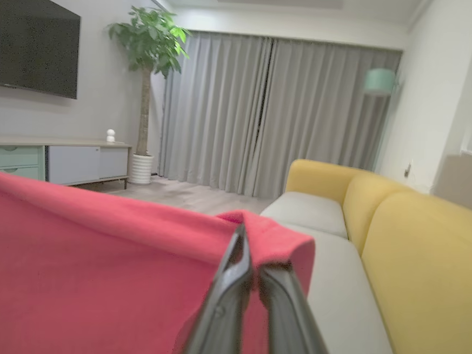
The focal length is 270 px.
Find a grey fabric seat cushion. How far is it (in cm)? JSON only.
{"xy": [306, 216], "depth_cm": 172.0}
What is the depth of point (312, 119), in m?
3.366
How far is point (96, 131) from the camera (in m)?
2.786
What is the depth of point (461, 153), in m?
1.340
